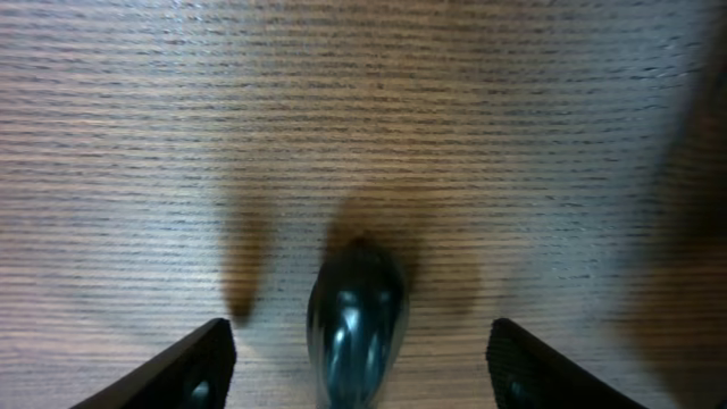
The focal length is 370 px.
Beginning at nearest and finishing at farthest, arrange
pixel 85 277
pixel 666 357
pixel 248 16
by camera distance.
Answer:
pixel 248 16
pixel 85 277
pixel 666 357

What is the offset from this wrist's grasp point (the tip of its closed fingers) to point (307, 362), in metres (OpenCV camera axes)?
(-0.016, 0.014, 0.016)

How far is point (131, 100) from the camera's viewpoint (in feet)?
0.23

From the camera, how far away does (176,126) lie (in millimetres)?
74

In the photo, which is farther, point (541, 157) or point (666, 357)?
point (666, 357)

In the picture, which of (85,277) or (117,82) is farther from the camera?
(85,277)

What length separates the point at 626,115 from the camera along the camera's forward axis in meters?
0.08

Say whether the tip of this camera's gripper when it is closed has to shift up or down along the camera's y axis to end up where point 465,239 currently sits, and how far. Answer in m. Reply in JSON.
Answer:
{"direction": "up", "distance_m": 0.026}

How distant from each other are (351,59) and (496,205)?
0.152ft

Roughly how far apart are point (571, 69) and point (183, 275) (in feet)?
0.33

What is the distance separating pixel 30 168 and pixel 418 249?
0.286 feet

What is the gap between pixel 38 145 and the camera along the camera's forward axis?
0.07 meters

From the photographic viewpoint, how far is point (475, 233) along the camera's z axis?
3.53 inches

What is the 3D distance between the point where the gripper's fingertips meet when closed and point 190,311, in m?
0.05

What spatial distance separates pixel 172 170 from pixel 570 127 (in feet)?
0.28

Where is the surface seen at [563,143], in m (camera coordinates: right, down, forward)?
(0.043, -0.013, 0.078)

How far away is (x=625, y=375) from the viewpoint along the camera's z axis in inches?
4.77

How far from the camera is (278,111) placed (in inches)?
2.87

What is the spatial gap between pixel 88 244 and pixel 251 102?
5.5 cm

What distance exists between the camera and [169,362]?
6.8cm

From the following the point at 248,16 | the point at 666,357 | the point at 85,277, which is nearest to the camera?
the point at 248,16

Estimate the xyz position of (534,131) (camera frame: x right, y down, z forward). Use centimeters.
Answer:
(3.6, -1.6, 7.7)

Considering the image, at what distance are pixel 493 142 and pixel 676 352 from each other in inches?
3.98

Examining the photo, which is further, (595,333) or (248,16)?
(595,333)

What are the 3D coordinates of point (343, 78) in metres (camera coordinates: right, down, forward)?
(-0.004, -0.024, 0.070)

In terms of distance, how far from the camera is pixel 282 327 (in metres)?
0.10

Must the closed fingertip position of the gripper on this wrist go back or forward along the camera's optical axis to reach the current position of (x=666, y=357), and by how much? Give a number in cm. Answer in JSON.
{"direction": "forward", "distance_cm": 2.2}
